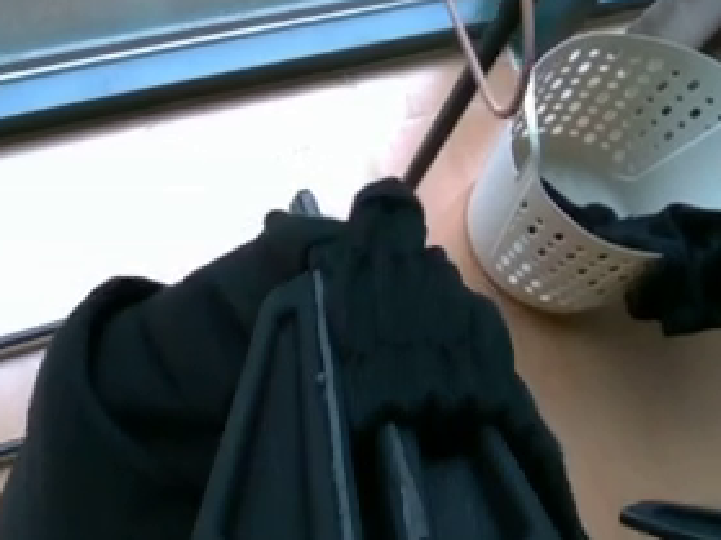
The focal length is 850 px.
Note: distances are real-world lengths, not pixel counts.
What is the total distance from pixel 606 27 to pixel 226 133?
0.806m

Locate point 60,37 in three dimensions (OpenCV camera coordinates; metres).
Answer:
(-0.506, -0.391, 1.410)

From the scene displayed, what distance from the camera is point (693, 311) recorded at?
4.203 feet

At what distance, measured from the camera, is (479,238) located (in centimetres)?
149.3

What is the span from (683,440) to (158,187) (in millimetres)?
1013

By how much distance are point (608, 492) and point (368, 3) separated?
981 millimetres

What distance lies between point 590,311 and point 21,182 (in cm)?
102.4

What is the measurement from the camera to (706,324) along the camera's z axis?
4.248 ft

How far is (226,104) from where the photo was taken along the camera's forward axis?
1540 millimetres

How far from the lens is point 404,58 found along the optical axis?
66.00 inches

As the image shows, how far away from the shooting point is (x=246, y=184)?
4.866 ft

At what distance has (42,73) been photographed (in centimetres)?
142.3

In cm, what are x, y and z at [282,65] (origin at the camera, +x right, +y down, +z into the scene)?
(-14.4, -36.6, 155.1)

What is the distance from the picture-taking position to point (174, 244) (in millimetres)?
1405

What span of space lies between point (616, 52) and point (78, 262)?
0.934m

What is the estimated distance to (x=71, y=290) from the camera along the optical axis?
1.327 metres

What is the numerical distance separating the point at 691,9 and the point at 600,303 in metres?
0.541

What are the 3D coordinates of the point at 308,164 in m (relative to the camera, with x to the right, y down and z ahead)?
(-0.097, -0.187, 1.529)
